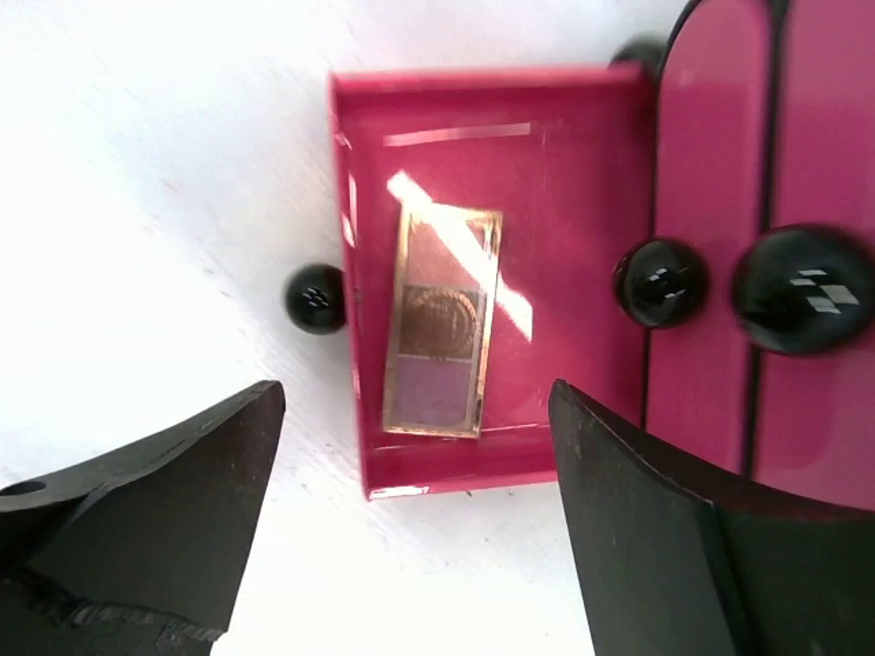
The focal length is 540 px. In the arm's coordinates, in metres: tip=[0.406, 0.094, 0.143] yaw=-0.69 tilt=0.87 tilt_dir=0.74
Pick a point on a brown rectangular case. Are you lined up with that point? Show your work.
Brown rectangular case: pixel (440, 320)
Going straight down, the gripper lands at: (388, 364)
Gap right in the picture ≈ 0.024 m
Gap up in the picture ≈ 0.021 m
Picture right, in the arm's axes = (cos(yaw), sin(yaw)) = (cos(-0.69), sin(-0.69)) = (0.771, -0.637)
Picture up, in the arm's axes = (-sin(yaw), cos(yaw)) = (0.637, 0.771)
Move = gap right × picture right + gap up × picture up = 0.024 × (0.771, -0.637) + 0.021 × (0.637, 0.771) = (0.032, 0.001) m
New position = tip + move = (0.406, 0.094) + (0.032, 0.001) = (0.438, 0.095) m
Length of the move = √(0.032² + 0.001²) = 0.032 m
Lined up (within 0.02 m)? 0.032 ≥ 0.02, so no
